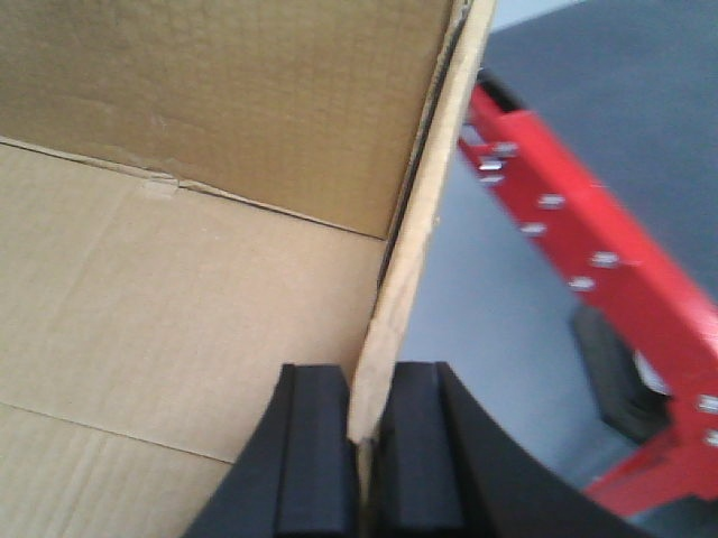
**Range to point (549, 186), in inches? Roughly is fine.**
About 22 inches

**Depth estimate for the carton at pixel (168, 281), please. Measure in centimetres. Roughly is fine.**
About 30 centimetres

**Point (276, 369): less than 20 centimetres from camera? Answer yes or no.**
No

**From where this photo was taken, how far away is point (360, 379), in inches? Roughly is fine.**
About 4 inches

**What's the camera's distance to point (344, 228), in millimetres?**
About 323 millimetres

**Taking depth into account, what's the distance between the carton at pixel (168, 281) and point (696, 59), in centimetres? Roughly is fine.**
About 68 centimetres

